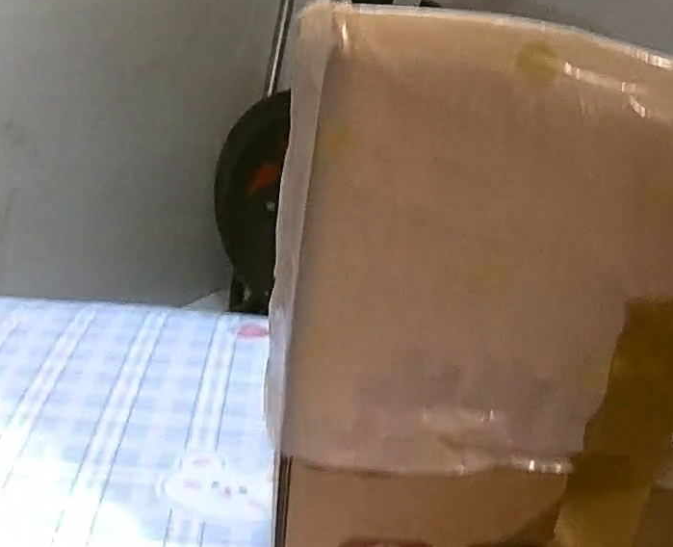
Pixel (x=52, y=177) is how far from the camera in inches? Just the number.

46.0

What's the camera's distance to pixel (x=506, y=207) in inches? Just the number.

7.6

Find the real distance, not the image one, between the plastic-lined cardboard box at (x=606, y=326) and pixel (x=321, y=458). In inches, please. Just the number.

4.0

Is pixel (x=321, y=458) nearer the camera than pixel (x=181, y=170) is?

Yes.

Checking: how far is the plastic-lined cardboard box at (x=606, y=326) from my camera right now in inches? Just the number.

8.3

